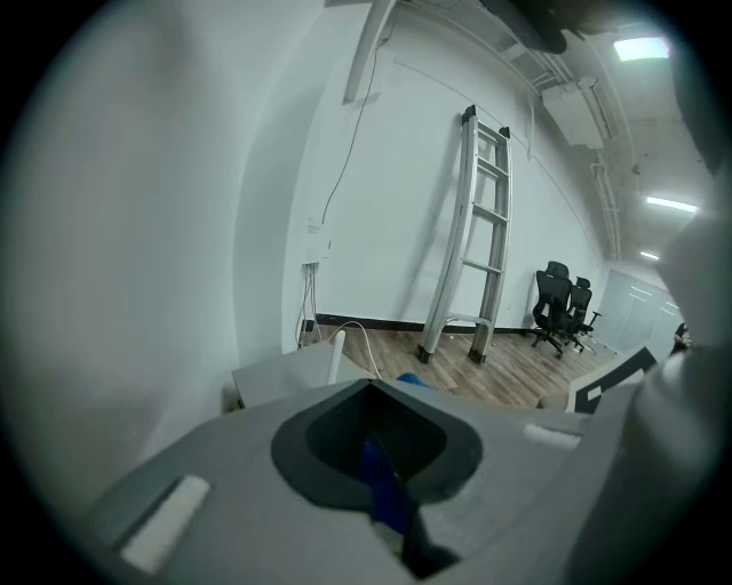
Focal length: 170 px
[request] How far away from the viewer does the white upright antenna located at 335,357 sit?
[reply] 21.6 cm
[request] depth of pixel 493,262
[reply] 104.8 cm
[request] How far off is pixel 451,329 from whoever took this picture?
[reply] 145.3 cm
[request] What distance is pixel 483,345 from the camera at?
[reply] 106.1 cm
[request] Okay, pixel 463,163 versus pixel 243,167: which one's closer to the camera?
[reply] Pixel 243,167
